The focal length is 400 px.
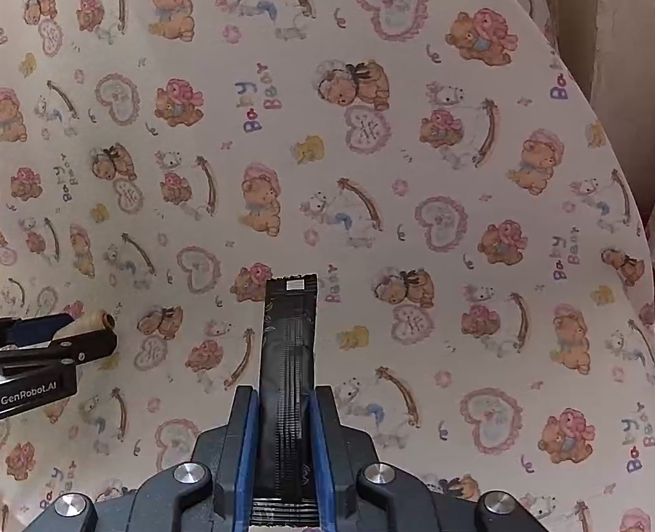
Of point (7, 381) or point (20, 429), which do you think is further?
point (20, 429)

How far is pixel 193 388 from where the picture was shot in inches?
8.46

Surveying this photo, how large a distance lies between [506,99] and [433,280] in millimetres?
120

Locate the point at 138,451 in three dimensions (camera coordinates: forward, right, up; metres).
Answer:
(0.188, -0.106, -0.106)

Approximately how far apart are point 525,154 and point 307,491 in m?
0.200

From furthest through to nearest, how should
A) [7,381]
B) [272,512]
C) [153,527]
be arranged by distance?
[7,381]
[272,512]
[153,527]

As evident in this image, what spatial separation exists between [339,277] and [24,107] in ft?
0.875

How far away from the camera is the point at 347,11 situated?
0.537 feet

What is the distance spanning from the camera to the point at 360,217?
240mm

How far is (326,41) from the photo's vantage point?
0.580 ft

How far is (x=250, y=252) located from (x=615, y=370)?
24.5 centimetres

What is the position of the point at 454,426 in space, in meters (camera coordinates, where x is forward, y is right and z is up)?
(0.178, 0.065, -0.078)

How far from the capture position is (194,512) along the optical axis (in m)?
0.061

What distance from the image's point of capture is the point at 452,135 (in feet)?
0.663

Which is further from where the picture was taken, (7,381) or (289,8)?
(289,8)

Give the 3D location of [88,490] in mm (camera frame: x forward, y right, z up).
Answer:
(170, -137, -130)

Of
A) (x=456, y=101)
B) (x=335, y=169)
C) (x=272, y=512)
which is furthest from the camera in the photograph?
(x=335, y=169)

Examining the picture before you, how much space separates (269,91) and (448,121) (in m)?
0.097

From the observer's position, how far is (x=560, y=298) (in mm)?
220

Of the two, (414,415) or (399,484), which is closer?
(399,484)

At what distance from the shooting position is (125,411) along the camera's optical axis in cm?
20.8

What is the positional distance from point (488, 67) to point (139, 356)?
0.888 feet

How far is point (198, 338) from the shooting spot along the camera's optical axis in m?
0.242
